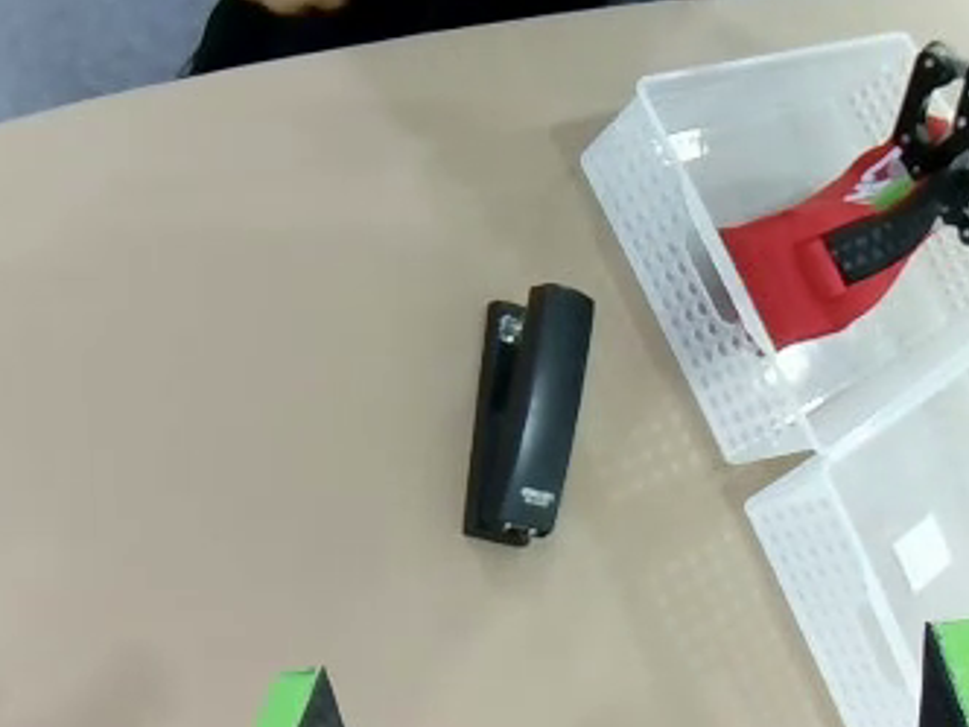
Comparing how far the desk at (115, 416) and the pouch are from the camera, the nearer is the desk.
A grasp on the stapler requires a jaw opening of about 0.047 m.
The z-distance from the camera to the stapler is 0.462 m.
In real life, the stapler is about 0.117 m long.
